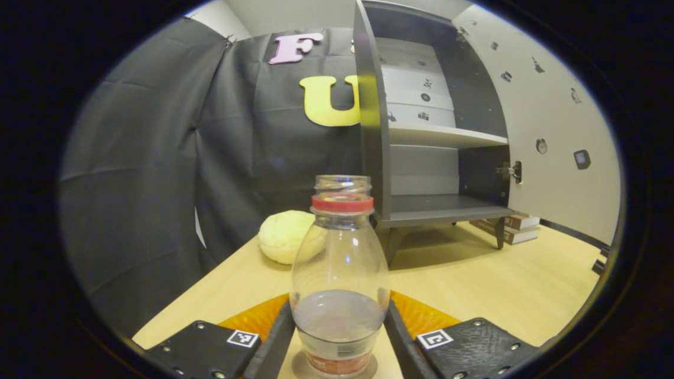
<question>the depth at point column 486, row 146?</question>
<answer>around 44.0 cm</answer>
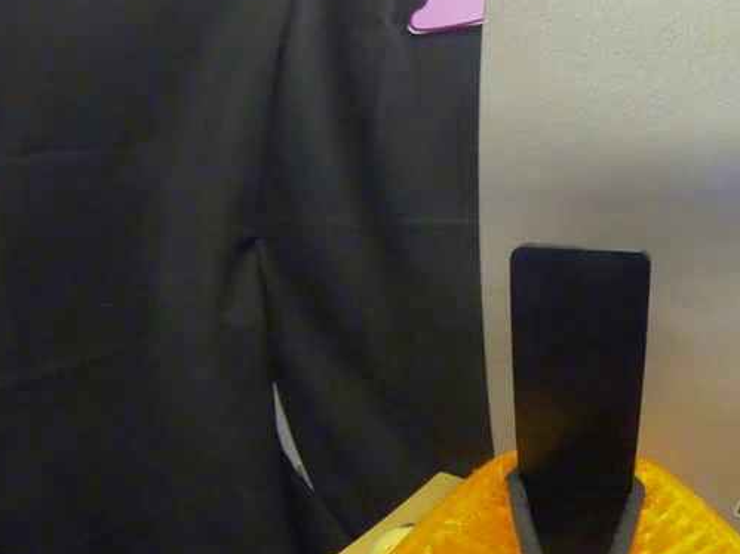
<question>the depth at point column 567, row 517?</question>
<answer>around 10.6 cm</answer>
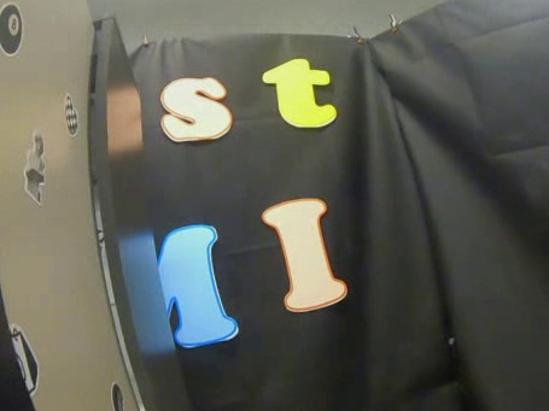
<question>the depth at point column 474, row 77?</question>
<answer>around 83.4 cm</answer>
